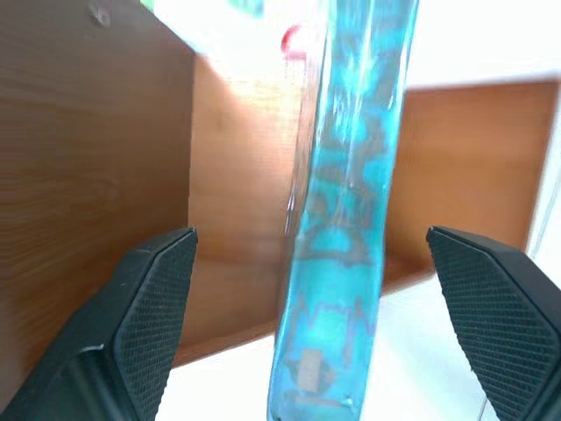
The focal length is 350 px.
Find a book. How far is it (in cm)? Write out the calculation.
Pixel: (350, 192)
Edge pixels: (303, 204), (386, 217)
Apparent size = sqrt((386 - 303)^2 + (217 - 204)^2) = 84 px
Actual size: about 2.5 cm
Depth = focal length * actual size / apparent size = 350 * 2.5 / 84 = 10.4 cm
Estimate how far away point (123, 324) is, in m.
0.059
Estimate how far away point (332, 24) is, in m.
0.092
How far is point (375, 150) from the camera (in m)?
0.097
